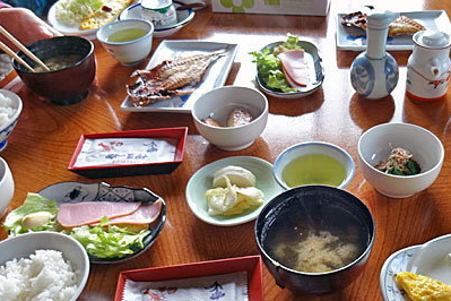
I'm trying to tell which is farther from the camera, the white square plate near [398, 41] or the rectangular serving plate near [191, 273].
The white square plate lies farther out.
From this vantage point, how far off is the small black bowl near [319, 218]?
Depth: 56.6 centimetres.
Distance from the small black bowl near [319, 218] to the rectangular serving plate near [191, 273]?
That's roughly 13.7 centimetres.
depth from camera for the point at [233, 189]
Its depth is about 61.6 centimetres.
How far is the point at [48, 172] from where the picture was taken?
About 70.3 centimetres.
